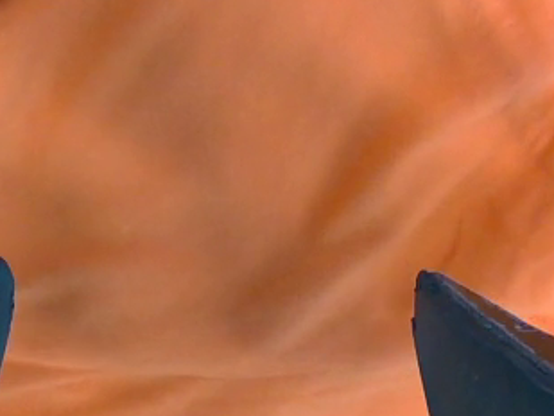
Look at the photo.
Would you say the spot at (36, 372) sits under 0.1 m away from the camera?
No
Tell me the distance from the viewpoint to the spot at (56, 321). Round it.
0.19 m
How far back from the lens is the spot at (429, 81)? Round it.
0.19 m
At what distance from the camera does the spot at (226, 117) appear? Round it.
0.18 m
